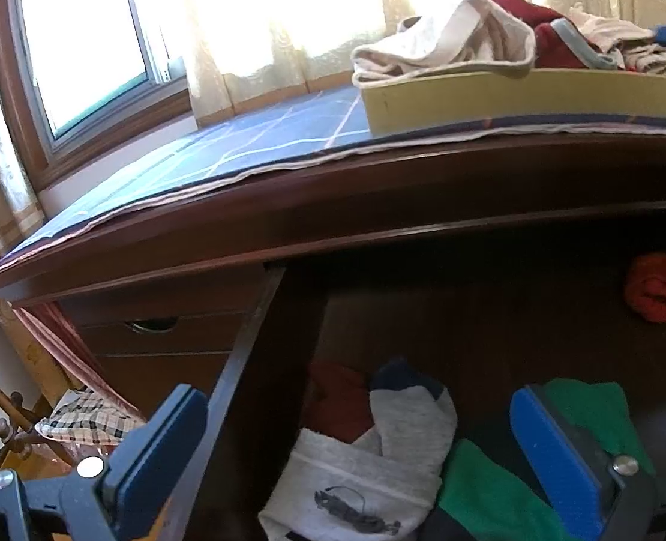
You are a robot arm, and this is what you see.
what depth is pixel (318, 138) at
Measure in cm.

Approximately 24.3 centimetres

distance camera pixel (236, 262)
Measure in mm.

Approximately 241 millimetres

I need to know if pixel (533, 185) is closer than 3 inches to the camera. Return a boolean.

False

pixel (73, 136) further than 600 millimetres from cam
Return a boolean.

True

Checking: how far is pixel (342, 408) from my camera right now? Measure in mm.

Approximately 200 millimetres

